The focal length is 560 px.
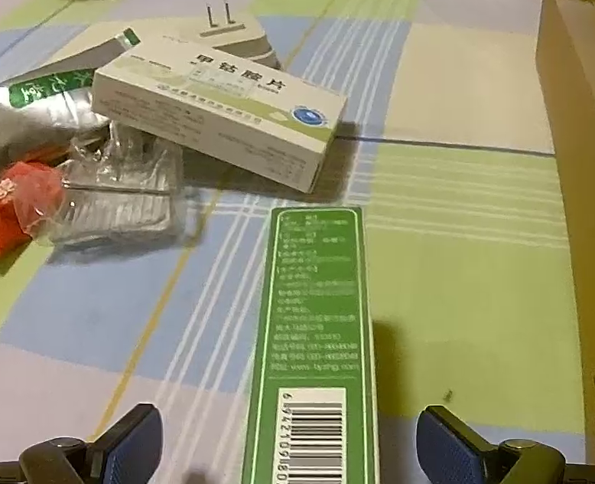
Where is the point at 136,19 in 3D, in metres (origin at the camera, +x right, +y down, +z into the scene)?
(-0.144, -0.203, 0.480)

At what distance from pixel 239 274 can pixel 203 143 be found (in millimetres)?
70

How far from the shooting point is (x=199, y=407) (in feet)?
0.636

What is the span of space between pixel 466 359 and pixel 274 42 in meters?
0.297

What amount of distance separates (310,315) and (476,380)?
0.082 m

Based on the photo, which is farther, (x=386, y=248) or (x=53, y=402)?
(x=386, y=248)

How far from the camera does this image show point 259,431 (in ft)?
0.406

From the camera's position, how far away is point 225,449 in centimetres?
18.1

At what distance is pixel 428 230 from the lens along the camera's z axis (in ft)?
0.841

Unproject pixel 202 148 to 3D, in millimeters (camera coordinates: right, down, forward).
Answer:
(-45, -45, 271)

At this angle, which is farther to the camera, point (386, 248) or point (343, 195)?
point (343, 195)

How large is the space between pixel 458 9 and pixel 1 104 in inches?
14.39

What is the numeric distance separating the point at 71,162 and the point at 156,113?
5.1 centimetres

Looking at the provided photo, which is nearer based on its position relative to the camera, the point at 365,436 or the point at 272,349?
the point at 365,436

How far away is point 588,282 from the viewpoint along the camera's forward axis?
0.201 meters

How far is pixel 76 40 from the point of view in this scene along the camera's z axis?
0.461 metres

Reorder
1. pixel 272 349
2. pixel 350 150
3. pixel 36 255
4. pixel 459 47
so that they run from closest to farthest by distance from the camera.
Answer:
pixel 272 349 < pixel 36 255 < pixel 350 150 < pixel 459 47

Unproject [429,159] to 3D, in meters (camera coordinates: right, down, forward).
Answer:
(0.069, -0.044, 0.296)

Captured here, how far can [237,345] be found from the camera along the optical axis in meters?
0.214

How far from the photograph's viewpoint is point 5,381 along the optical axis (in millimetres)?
204

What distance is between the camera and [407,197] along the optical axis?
274mm

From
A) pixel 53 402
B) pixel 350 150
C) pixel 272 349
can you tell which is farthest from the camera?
pixel 350 150

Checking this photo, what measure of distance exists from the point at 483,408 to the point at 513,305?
5.2 centimetres
